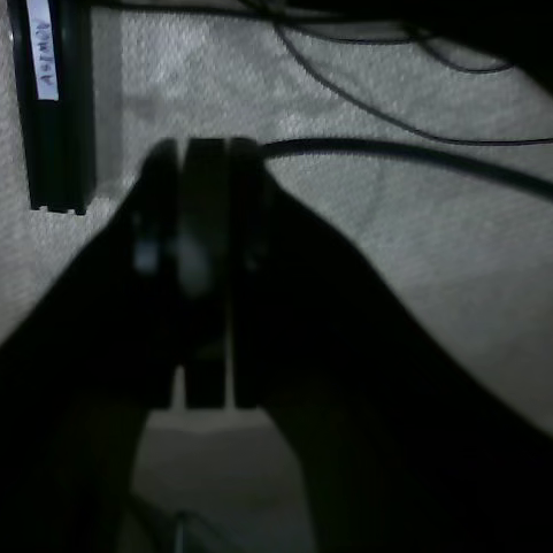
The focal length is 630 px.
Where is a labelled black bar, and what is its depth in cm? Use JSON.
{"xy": [46, 92], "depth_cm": 59.7}
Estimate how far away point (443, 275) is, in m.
0.787
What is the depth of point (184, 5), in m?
0.587
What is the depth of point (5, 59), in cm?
60.5
